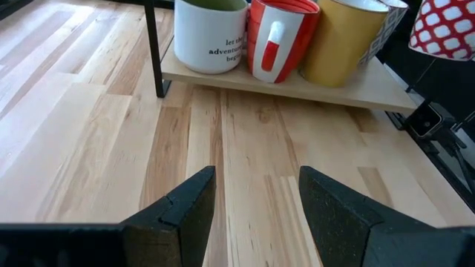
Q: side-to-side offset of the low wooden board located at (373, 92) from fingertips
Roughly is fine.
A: Roughly 21 cm to the right.
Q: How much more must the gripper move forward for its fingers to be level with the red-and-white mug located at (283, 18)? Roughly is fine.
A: About 21 cm, forward only.
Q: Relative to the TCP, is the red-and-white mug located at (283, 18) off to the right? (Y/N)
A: Y.
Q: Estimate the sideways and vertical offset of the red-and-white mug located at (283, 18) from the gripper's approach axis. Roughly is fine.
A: You'd move 4 cm to the right and 9 cm up.
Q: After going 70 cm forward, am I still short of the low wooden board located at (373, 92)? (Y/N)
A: N.
